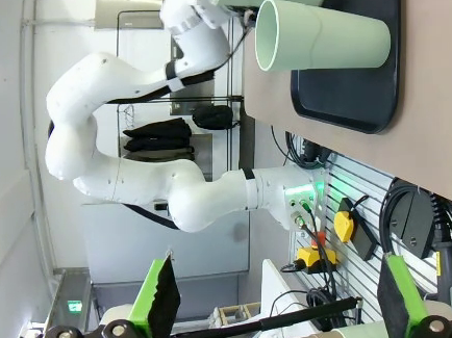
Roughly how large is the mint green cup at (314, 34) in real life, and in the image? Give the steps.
Physical span ≈ 17.4 cm
Opposite edges: (255, 34), (390, 34)
Apparent span = 390 - 255 = 135 px
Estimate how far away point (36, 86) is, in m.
3.751
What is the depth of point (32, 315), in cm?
323.2
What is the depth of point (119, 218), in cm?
393.3
